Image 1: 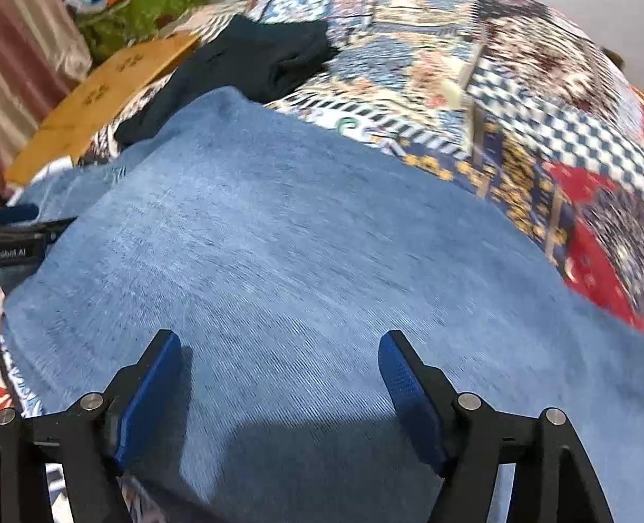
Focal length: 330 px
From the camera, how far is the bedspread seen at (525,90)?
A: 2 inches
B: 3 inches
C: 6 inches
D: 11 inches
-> D
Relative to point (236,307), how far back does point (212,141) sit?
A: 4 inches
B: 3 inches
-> B
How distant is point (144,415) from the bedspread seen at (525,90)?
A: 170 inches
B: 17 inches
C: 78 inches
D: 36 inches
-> B
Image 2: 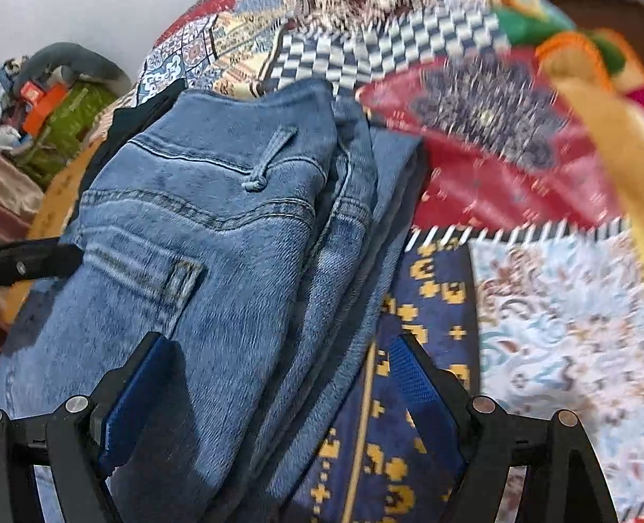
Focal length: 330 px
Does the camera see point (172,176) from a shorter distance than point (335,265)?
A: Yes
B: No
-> B
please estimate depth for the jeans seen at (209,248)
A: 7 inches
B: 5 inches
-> B
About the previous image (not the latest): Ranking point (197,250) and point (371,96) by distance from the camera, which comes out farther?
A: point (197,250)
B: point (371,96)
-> B
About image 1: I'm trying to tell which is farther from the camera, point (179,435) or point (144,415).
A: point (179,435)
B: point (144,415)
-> A
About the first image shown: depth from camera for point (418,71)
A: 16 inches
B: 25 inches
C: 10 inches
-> C
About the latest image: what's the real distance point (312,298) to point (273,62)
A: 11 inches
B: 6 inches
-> A
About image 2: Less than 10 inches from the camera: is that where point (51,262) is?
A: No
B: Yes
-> B
